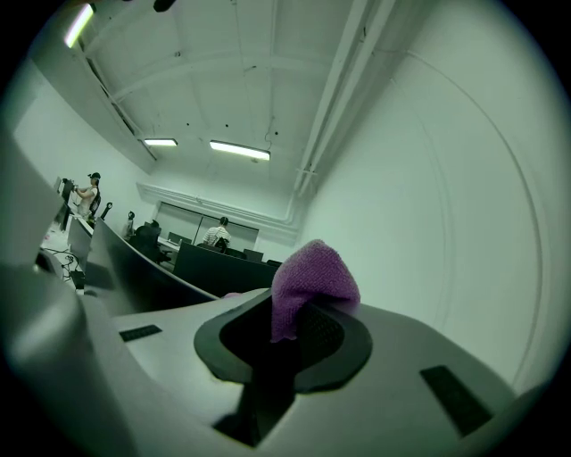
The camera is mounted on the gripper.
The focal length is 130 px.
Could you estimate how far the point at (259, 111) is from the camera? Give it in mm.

I'd estimate 2001 millimetres.

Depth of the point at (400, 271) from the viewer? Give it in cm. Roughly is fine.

That's 53 centimetres.

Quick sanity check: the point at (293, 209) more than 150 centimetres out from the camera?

Yep.

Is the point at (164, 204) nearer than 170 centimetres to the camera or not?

Nope.

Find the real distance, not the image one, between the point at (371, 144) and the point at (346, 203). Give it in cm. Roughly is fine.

It's about 65 centimetres.

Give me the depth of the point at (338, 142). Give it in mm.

Maybe 2104 millimetres.

